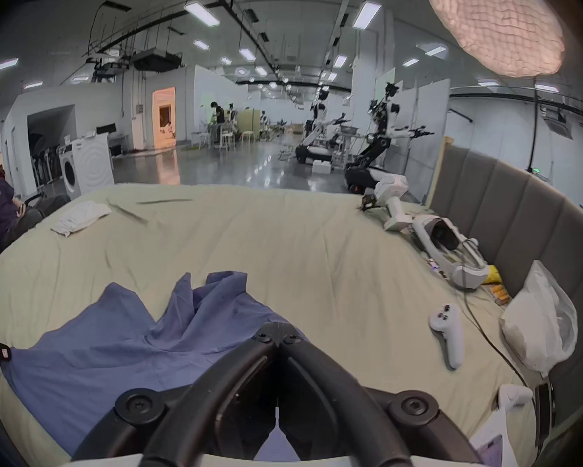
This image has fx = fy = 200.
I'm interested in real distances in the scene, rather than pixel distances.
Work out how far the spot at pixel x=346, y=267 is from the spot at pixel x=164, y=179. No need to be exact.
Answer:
About 324 cm
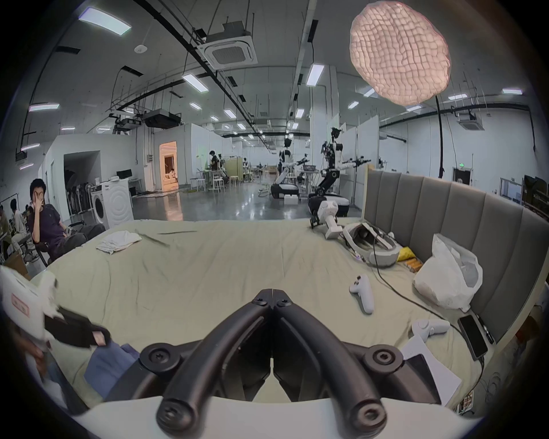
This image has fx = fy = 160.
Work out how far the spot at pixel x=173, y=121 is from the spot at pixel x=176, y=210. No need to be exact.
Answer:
About 481 cm
